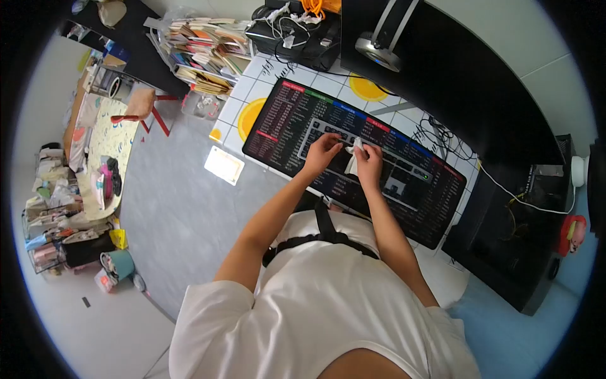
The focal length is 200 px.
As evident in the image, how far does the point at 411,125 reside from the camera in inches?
21.53

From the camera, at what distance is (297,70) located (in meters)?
0.586

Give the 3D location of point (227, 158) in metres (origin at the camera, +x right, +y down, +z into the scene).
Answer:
(-1.787, -0.638, 3.853)

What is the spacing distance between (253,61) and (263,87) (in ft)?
0.492

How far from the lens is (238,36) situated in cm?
56.3

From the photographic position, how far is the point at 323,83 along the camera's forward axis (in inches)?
22.69

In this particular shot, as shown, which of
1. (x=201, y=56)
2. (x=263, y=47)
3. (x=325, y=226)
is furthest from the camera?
(x=201, y=56)

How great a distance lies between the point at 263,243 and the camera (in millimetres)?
360

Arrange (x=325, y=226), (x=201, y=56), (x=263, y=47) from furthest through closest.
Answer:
(x=201, y=56)
(x=263, y=47)
(x=325, y=226)

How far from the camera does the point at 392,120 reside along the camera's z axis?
555 millimetres

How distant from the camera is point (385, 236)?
370 millimetres

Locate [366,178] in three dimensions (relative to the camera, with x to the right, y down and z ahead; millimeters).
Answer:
(125, -22, 426)

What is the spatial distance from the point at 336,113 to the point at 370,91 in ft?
0.463

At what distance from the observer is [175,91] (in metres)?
1.291

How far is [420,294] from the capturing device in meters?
0.266

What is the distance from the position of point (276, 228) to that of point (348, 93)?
0.466 meters

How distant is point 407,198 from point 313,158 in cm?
33.4

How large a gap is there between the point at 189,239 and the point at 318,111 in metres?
1.772

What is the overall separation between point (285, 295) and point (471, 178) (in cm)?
69.4

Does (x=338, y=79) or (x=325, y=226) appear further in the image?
(x=338, y=79)

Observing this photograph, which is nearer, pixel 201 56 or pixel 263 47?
pixel 263 47

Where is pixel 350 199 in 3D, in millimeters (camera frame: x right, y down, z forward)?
(120, 34, 591)

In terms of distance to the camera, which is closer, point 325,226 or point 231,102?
point 325,226
